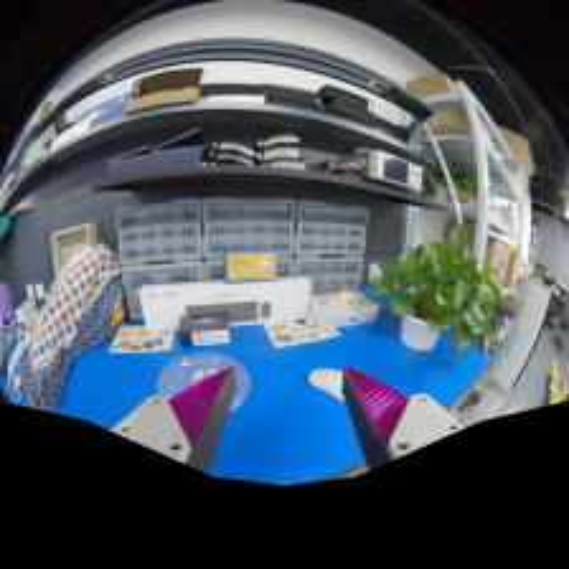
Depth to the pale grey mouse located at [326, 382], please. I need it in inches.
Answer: 16.8 in
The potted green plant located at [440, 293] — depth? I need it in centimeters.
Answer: 46.4 cm
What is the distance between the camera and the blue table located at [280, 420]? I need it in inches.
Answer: 14.0 in
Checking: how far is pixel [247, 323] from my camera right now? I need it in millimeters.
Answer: 679 mm
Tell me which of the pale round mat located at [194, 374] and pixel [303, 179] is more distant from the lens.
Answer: Pixel [303, 179]
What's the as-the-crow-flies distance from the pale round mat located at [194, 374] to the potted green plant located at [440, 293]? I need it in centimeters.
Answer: 63.2 cm
